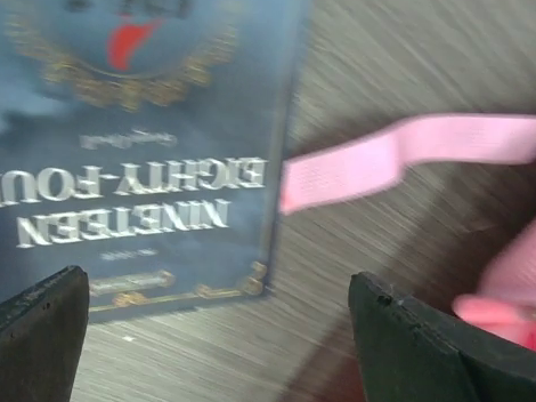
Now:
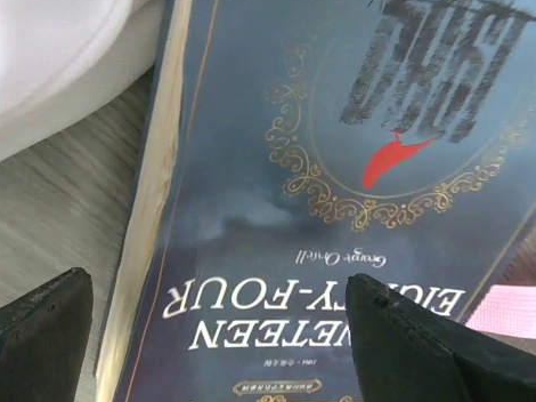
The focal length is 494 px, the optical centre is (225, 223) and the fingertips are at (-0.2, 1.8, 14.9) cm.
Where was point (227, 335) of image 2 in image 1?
[51, 230]
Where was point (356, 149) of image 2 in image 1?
[93, 34]
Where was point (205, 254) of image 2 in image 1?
out of view
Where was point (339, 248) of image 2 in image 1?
[123, 130]
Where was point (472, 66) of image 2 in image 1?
out of view
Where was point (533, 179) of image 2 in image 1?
[273, 46]
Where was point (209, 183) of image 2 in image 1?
out of view
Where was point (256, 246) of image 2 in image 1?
[42, 137]
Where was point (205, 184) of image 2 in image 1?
out of view
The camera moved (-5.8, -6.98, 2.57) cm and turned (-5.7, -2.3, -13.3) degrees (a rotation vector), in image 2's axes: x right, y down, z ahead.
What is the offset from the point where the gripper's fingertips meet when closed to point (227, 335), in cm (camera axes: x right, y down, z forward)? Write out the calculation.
Match in image 1: (51, 230)
Lens distortion: small
With the camera's turn undone = (51, 230) rotated by (5.7, 2.3, 13.3) degrees = (80, 144)
Parallax in y = 144 - 335 = -191 px
Pixels from centre = 144 - 223 = -79 px
Depth = (focal length * move down - pixels from centre * move ahead) / parallax = (494 * (-6.98) - (-79) * 2.57) / (-191) = (-3448.12 - (-203.03)) / (-191) = -3245.09 / (-191) = 17.0 cm
Right of the camera = (x - centre x) * depth / focal length = (227 - 225) * 17.0 / 494 = 0.1 cm
Down from the camera = (y - centre y) * depth / focal length = (335 - 223) * 17.0 / 494 = 3.9 cm
Offset = (right, down, depth) - fingertips = (0.1, 3.9, 17.0) - (-0.2, 1.8, 14.9) = (0.3, 2.1, 2.1) cm
Would the fingertips close on that exact spot? no
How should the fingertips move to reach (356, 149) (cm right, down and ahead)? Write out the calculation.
Match in image 1: (93, 34)
Lens distortion: small
With the camera's turn undone = (93, 34) rotated by (5.7, 2.3, 13.3) degrees = (163, -47)
Parallax in y = -47 - 149 = -196 px
Pixels from centre = -47 - 223 = -270 px
Depth = (focal length * move down - pixels from centre * move ahead) / parallax = (494 * (-6.98) - (-270) * 2.57) / (-196) = (-3448.12 - (-693.9)) / (-196) = -2754.22 / (-196) = 14.1 cm
Right of the camera = (x - centre x) * depth / focal length = (356 - 225) * 14.1 / 494 = 3.7 cm
Down from the camera = (y - centre y) * depth / focal length = (149 - 223) * 14.1 / 494 = -2.1 cm
Offset = (right, down, depth) - fingertips = (3.7, -2.1, 14.1) - (-0.2, 1.8, 14.9) = (3.9, -3.9, -0.8) cm
Would the fingertips close on that exact spot? no
